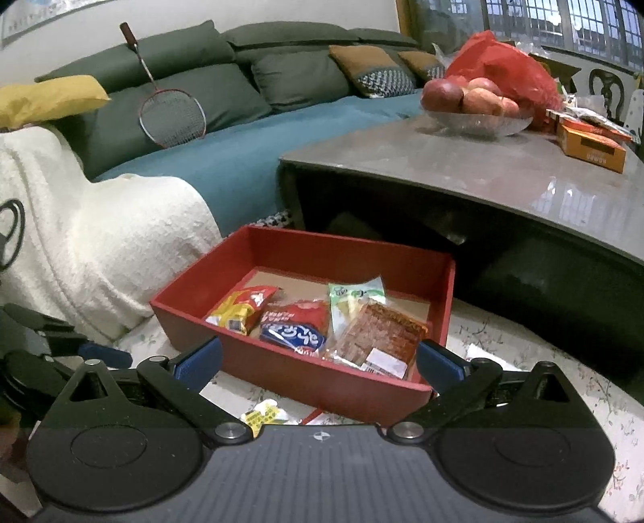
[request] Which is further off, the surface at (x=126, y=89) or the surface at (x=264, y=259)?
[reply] the surface at (x=126, y=89)
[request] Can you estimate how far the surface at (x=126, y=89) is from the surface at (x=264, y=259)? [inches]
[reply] 32.6 in
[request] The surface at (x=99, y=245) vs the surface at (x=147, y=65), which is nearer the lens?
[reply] the surface at (x=99, y=245)
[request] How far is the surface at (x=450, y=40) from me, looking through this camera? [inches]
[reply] 75.3 in
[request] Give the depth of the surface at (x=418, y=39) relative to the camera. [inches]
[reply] 79.0 in
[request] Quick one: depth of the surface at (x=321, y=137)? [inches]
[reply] 19.9 in
